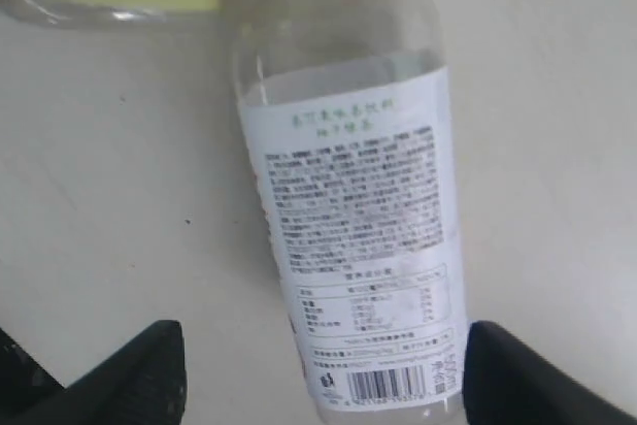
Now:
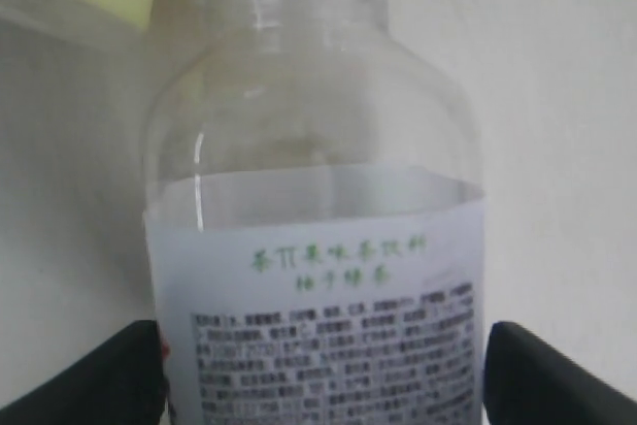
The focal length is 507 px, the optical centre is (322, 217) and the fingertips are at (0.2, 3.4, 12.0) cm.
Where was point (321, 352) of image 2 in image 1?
[336, 172]
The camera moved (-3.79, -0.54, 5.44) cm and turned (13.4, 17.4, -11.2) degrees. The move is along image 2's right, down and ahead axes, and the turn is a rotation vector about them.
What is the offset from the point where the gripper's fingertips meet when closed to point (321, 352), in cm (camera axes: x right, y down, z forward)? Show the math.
Match in image 1: (336, 172)
Lens distortion: small
Corrected for the turn = (336, 172) rotated by (-13.4, -17.4, 11.2) degrees = (175, 280)
Shift in x = 175 - 321 = -146 px
Pixels from centre = 175 - 322 = -147 px
Depth = (focal length * move right - pixels from centre * move ahead) / shift = (507 * (-3.79) - (-147) * 5.44) / (-146) = (-1921.53 - (-799.68)) / (-146) = -1121.85 / (-146) = 7.7 cm
Right of the camera = (x - centre x) * depth / focal length = (321 - 322) * 7.7 / 507 = 0.0 cm
Down from the camera = (y - centre y) * depth / focal length = (352 - 217) * 7.7 / 507 = 2.1 cm
From the fingertips = (right, down, depth) - fingertips = (0.0, 2.1, 7.7) - (0.2, 3.4, 12.0) = (-0.2, -1.3, -4.3) cm
Would the fingertips close on that exact spot? no
